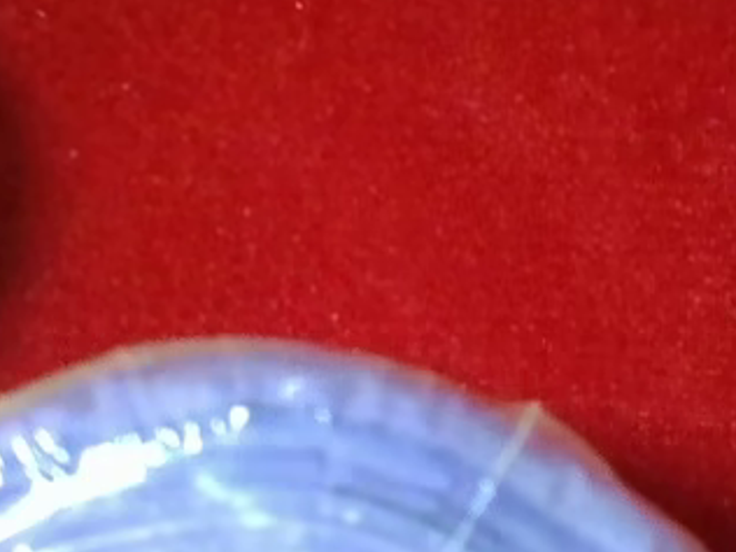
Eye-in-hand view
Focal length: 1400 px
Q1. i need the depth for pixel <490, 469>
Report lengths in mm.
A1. 73 mm.

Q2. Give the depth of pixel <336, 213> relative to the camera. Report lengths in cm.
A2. 18.9 cm.

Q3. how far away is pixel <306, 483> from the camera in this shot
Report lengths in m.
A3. 0.073 m.

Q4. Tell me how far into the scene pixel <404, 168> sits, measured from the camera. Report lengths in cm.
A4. 18.8 cm.

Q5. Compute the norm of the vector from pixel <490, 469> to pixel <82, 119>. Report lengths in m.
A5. 0.131 m.

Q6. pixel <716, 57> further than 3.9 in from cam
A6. Yes.

